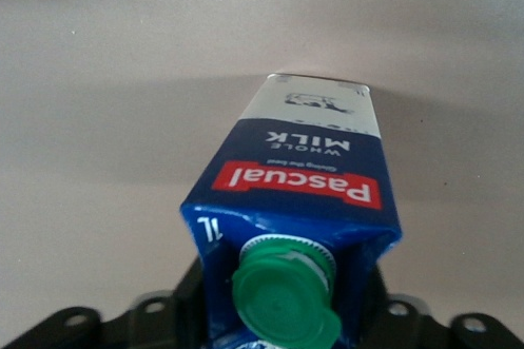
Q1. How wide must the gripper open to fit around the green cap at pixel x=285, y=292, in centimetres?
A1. Edge to edge, the green cap at pixel x=285, y=292 spans 3.2cm.

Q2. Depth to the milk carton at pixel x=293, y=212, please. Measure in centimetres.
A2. The range from the camera to the milk carton at pixel x=293, y=212 is 12.5cm.

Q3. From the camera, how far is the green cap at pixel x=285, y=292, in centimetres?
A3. From the lens, the green cap at pixel x=285, y=292 is about 11.6cm away.

